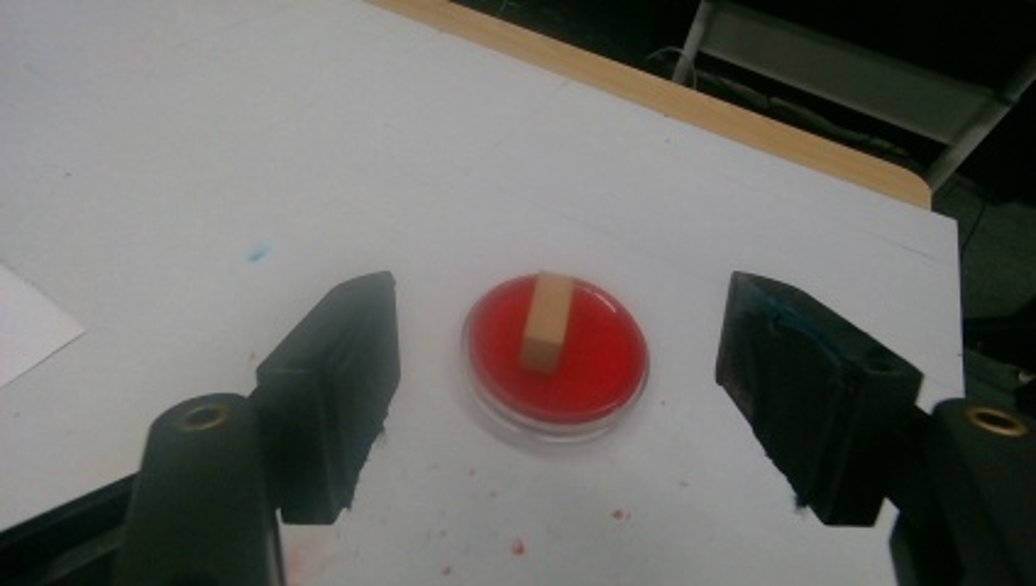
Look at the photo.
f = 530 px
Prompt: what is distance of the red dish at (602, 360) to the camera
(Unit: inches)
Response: The depth of the red dish at (602, 360) is 8.7in.

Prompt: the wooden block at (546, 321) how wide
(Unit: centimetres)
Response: Width-wise, the wooden block at (546, 321) comes in at 1.6cm.

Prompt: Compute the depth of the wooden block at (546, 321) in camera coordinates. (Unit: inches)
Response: The wooden block at (546, 321) sits 7.9in from the camera.

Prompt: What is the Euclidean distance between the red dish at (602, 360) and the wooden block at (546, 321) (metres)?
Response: The segment joining the red dish at (602, 360) and the wooden block at (546, 321) has a length of 0.036m.

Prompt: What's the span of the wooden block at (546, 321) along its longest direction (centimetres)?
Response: The estimated length of the wooden block at (546, 321) is 3.9cm.

